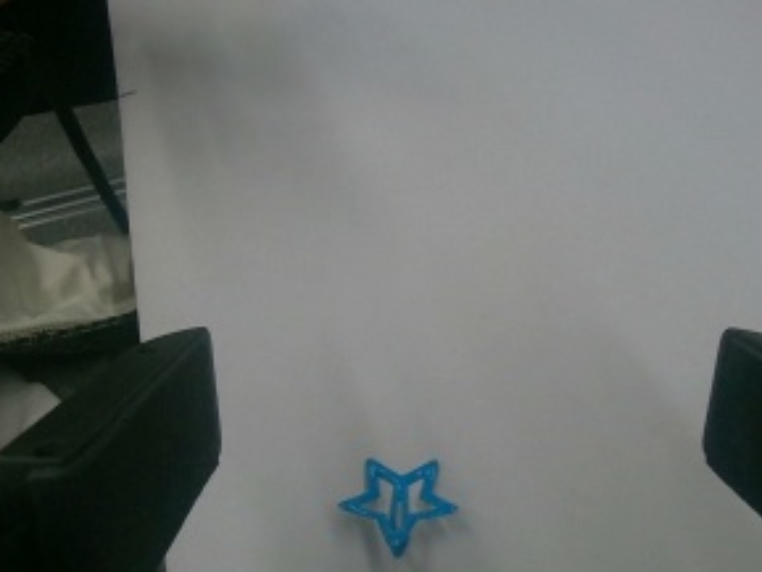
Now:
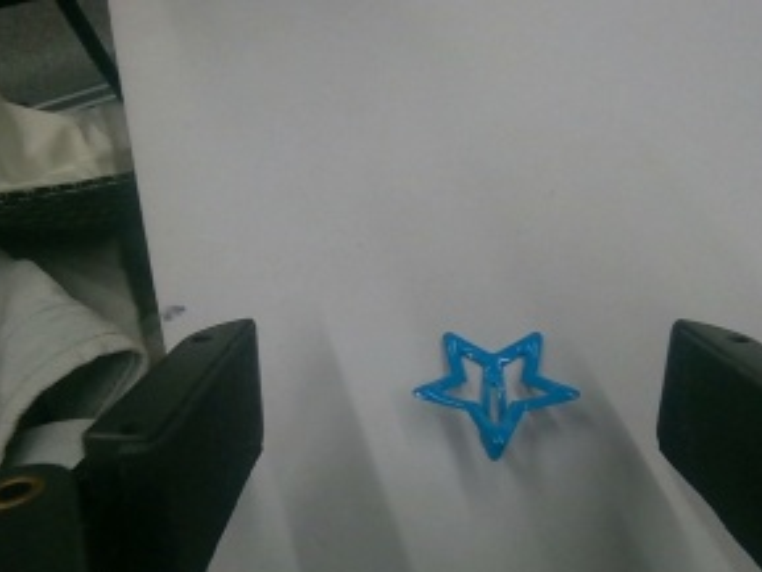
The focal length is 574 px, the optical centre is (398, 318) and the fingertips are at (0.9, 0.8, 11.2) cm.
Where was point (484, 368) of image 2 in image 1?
[394, 487]
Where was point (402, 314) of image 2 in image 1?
[335, 444]
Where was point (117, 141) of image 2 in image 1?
[117, 275]
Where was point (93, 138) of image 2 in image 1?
[98, 273]
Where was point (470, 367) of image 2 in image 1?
[384, 486]
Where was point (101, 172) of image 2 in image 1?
[103, 306]
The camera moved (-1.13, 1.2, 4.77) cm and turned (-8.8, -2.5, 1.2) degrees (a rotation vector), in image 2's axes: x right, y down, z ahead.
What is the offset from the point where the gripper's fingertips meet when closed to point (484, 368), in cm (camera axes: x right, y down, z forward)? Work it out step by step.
Same point in image 1: (394, 487)
Lens distortion: small
Without the rotation = (394, 487) rotated by (8.8, 2.5, -1.2) degrees = (421, 395)
Shift in x = 421 - 484 = -63 px
Pixels from centre = 421 - 398 = 23 px
Depth = (focal length × move right - pixels from centre × move ahead) / shift = (574 × (-1.13) - 23 × 4.77) / (-63) = (-648.62 - 109.71) / (-63) = -758.33 / (-63) = 12.0 cm
Right of the camera = (x - centre x) × depth / focal length = (484 - 398) × 12.0 / 574 = 1.8 cm
Down from the camera = (y - centre y) × depth / focal length = (368 - 318) × 12.0 / 574 = 1.0 cm
From the fingertips = (right, down, depth) - fingertips = (1.8, 1.0, 12.0) - (0.9, 0.8, 11.2) = (0.9, 0.2, 0.8) cm
Would closing now pinch that exact spot? maybe
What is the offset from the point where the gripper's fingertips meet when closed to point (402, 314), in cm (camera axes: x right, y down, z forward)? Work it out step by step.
Same point in image 1: (335, 444)
Lens distortion: small
Without the rotation = (335, 444) rotated by (8.8, 2.5, -1.2) degrees = (363, 355)
Shift in y = 355 - 314 = 41 px
Pixels from centre = 355 - 318 = 37 px
Depth = (focal length × move down - pixels from centre × move ahead) / shift = (574 × 1.2 - 37 × 4.77) / 41 = (688.8 - 176.49) / 41 = 512.31 / 41 = 12.5 cm
Right of the camera = (x - centre x) × depth / focal length = (402 - 398) × 12.5 / 574 = 0.1 cm
Down from the camera = (y - centre y) × depth / focal length = (314 - 318) × 12.5 / 574 = -0.1 cm
From the fingertips = (right, down, depth) - fingertips = (0.1, -0.1, 12.5) - (0.9, 0.8, 11.2) = (-0.8, -0.9, 1.3) cm
Would closing now pinch that exact spot? maybe
